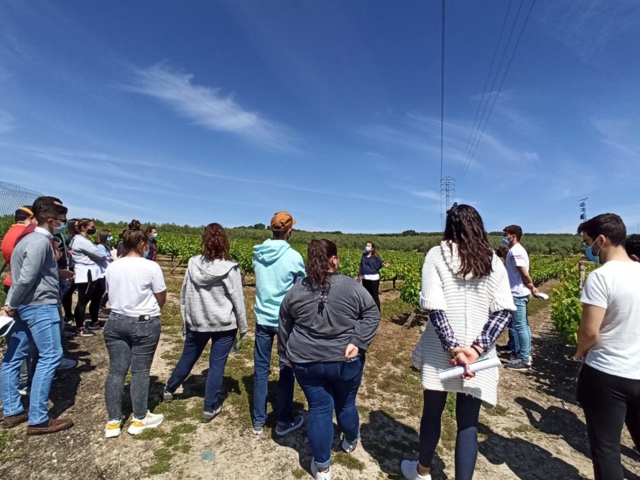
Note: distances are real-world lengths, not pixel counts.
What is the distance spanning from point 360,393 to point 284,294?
6.76 feet

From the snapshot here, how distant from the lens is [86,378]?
433cm

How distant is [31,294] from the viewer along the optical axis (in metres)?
3.01

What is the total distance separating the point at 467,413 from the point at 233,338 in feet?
7.31

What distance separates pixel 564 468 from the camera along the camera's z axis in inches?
112

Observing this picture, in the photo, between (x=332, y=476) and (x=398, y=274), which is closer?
(x=332, y=476)

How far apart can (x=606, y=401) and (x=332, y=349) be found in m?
1.64

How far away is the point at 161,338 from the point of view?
607 centimetres

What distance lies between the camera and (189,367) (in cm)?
355

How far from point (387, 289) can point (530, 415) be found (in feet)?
38.5

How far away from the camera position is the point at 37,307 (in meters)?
3.05

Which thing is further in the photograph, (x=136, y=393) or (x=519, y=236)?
(x=519, y=236)

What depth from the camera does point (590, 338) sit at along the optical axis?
1.88 metres

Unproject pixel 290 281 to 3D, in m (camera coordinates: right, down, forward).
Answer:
(-0.26, 0.39, 3.16)

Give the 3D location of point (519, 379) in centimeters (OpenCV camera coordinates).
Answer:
(292, 204, 475)

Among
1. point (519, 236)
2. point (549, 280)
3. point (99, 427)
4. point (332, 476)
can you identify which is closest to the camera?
point (332, 476)

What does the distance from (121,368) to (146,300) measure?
2.06 feet

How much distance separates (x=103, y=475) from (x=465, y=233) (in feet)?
10.5

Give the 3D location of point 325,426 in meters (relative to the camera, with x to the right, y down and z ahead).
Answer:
(0.05, 1.33, 2.40)

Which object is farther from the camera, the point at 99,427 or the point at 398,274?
the point at 398,274

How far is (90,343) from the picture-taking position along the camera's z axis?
5610mm

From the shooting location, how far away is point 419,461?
242 centimetres

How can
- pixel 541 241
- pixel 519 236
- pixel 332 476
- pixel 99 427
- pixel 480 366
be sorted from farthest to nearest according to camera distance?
pixel 541 241, pixel 519 236, pixel 99 427, pixel 332 476, pixel 480 366
